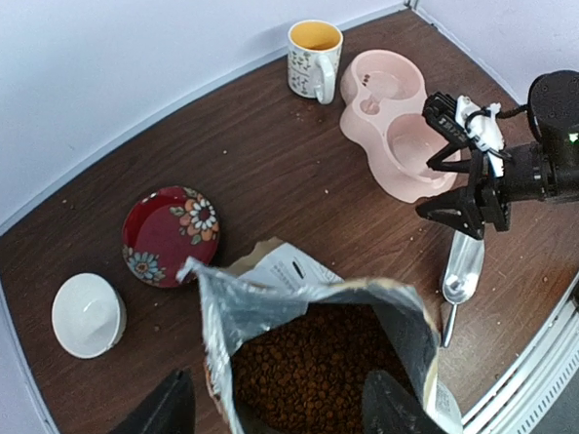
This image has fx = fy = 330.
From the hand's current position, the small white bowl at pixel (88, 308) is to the left.
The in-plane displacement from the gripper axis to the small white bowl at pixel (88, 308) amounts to 28.5 centimeters to the left and 21.1 centimeters down.
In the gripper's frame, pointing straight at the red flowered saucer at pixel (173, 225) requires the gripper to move down.
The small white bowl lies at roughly 42.4 centimeters from the camera.
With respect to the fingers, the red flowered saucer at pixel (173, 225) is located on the left.
